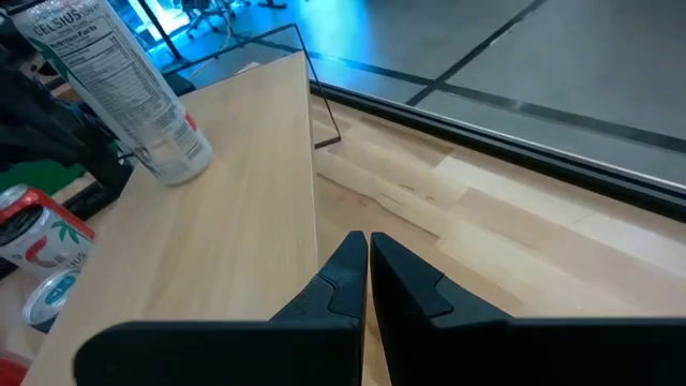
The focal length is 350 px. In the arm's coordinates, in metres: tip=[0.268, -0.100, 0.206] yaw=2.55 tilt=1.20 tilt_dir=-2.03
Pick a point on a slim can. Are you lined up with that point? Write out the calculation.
Slim can: at (46, 245)
Going straight down, the gripper lands: below the picture
Error right in the picture: about -0.336 m
Error up in the picture: about 0.138 m
Picture right, in the arm's axes = (cos(yaw), sin(yaw)) = (cos(2.55), sin(2.55)) = (-0.830, 0.558)
Picture up, in the arm's axes = (-sin(yaw), cos(yaw)) = (-0.558, -0.830)
Move = error right * picture right + error up * picture up = -0.336 * (-0.830, 0.558) + 0.138 * (-0.558, -0.830) = (0.202, -0.302) m
Goal = tip + move = (0.268, -0.100) + (0.202, -0.302) = (0.470, -0.402) m
Distance to move = sqrt(0.202^2 + (-0.302)^2) = 0.363 m
Lined up (within 0.02 m)? 0.363 >= 0.02, so no
